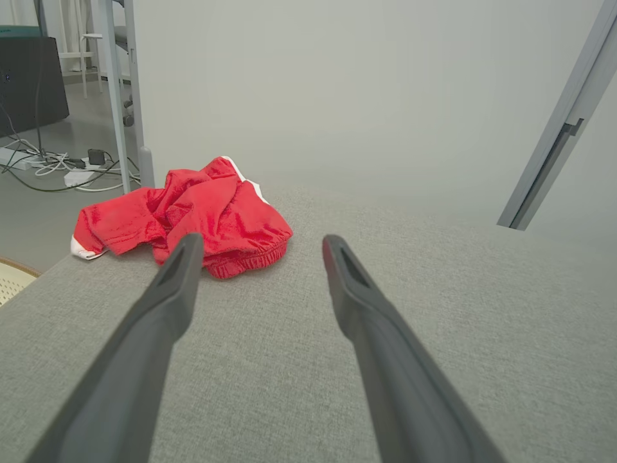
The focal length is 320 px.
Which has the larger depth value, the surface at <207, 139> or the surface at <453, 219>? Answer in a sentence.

The surface at <207, 139> is the more distant one.

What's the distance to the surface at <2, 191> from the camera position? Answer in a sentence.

It's about 1.081 m away.

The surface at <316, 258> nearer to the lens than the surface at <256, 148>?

yep

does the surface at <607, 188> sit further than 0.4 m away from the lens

yep

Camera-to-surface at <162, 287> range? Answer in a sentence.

It's 0.078 m away.

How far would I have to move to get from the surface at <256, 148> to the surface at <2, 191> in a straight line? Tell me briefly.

1.099 m or so.

